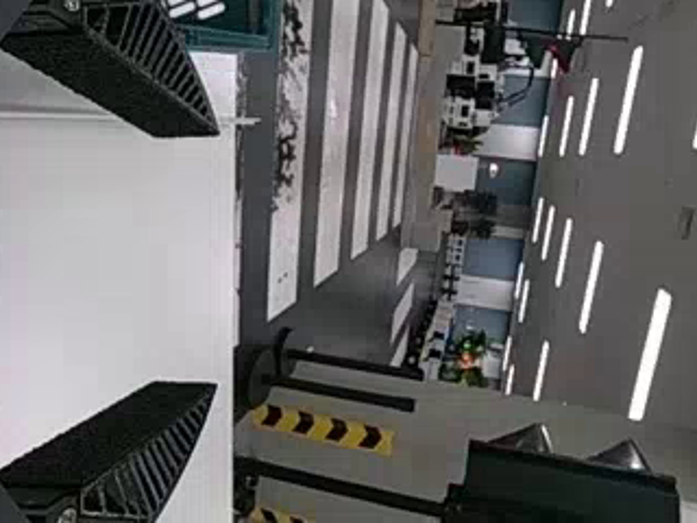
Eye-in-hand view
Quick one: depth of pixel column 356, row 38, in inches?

137.9 in

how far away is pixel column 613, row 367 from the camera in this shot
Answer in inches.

186.2 in

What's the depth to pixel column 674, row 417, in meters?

3.253 m

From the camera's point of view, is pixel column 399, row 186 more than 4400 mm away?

yes

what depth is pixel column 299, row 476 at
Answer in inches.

69.6 in

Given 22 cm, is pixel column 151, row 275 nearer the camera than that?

no

